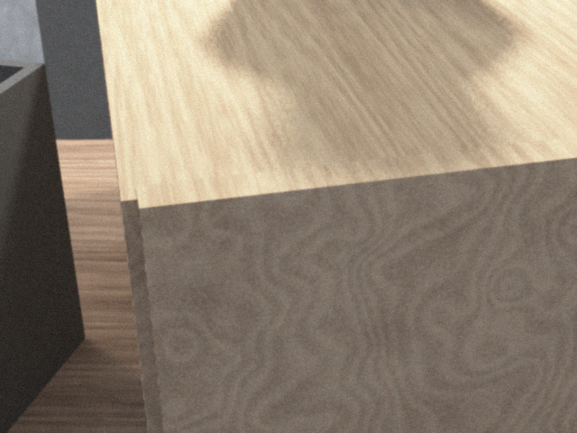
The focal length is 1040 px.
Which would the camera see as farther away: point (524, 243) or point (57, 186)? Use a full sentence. In this photo, of point (524, 243) and point (57, 186), the more distant one is point (57, 186).
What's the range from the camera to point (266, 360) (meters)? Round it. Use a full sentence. Seen from the camera, point (266, 360) lies at a depth of 0.24 m.
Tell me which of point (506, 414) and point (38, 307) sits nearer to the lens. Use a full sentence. Of point (506, 414) and point (38, 307), the camera is closer to point (506, 414).
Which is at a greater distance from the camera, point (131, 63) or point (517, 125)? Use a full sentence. In this photo, of point (131, 63) and point (517, 125), the more distant one is point (131, 63).
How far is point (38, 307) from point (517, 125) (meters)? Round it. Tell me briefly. Straight-line distance, point (38, 307) to point (517, 125): 0.37 m.
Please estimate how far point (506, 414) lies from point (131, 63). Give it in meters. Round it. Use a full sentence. distance from point (506, 414) to point (131, 63) is roughly 0.14 m
